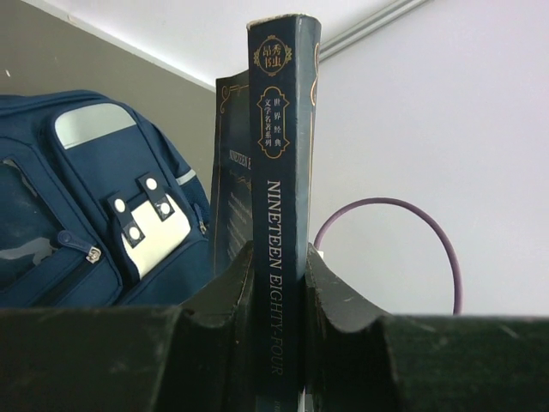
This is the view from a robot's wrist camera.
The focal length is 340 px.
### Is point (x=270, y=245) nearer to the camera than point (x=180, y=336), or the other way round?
Closer: point (x=180, y=336)

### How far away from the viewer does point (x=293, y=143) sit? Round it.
About 9 cm from the camera.

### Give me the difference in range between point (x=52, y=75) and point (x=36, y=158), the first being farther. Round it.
13 cm, approximately.

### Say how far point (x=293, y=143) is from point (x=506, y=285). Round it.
My estimate is 76 cm.

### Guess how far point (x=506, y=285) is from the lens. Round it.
I'd estimate 67 cm.

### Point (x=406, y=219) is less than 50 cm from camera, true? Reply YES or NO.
NO

